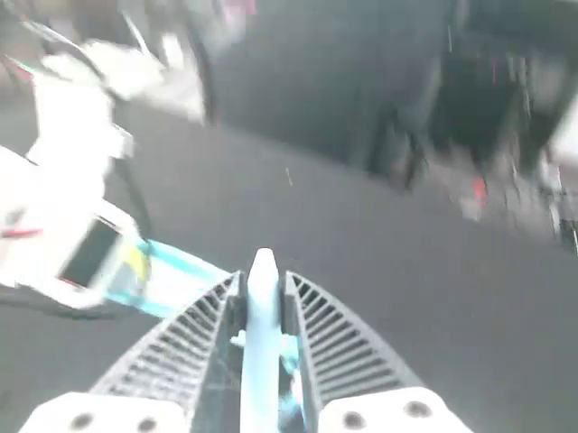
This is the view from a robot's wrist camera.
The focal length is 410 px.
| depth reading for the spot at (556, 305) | 410 millimeters |
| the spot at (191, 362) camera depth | 88 millimeters |
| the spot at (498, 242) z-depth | 462 millimeters |
